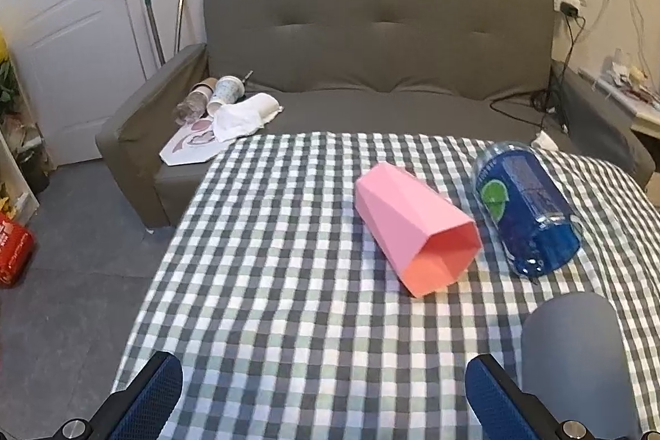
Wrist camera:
<question>How long is the pink faceted cup seen at x=417, y=235 please?</question>
<answer>about 109 mm</answer>
<question>Which is further into the scene, the blue bottle seen at x=527, y=216 or the grey sofa seen at x=369, y=58?</question>
<answer>the grey sofa</answer>
<question>Please work out how wide the pink faceted cup seen at x=417, y=235 is.</question>
<answer>about 59 mm</answer>
